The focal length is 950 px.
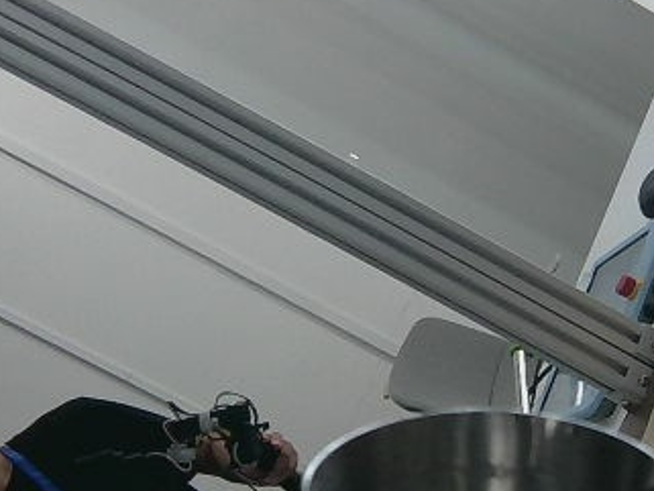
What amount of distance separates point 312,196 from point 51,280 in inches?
80.53

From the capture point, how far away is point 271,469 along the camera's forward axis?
145.7 cm

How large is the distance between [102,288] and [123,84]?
78.13 inches

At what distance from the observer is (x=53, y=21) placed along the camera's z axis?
78.2cm

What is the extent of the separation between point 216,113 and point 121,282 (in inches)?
78.45

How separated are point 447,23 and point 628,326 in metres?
2.128

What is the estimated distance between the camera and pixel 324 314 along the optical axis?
276.4 cm

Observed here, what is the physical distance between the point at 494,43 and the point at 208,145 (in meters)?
2.156

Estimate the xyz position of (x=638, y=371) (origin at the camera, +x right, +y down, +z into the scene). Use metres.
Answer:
(0.257, 0.104, 0.759)

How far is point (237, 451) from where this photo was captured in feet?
4.457

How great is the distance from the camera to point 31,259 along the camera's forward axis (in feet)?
8.798

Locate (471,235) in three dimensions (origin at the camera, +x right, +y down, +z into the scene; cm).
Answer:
(11.9, -0.9, 77.6)

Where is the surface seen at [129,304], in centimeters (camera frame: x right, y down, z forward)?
(-54.5, 16.6, 268.4)

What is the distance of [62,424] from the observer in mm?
1745

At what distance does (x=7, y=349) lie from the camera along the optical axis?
260.8 cm

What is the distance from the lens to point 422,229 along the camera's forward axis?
30.45 inches

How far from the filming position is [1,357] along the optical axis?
8.526 feet

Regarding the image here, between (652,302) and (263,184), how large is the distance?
581 mm
